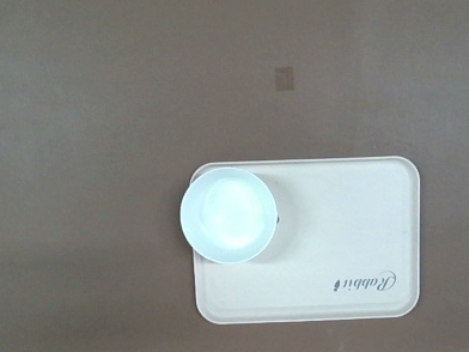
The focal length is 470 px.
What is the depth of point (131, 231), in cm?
62.6
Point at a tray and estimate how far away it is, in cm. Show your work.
Pixel: (341, 259)
Edges: (304, 161), (310, 320)
Span in pixels = √((310 − 304)² + (320 − 161)²) = 159 px
Real span ≈ 21.8 cm
Distance from the camera = focal length × real span ÷ span in pixels = 470 × 21.8 ÷ 159 = 64.4 cm
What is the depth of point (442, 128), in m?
0.61
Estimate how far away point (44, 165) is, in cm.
61.3
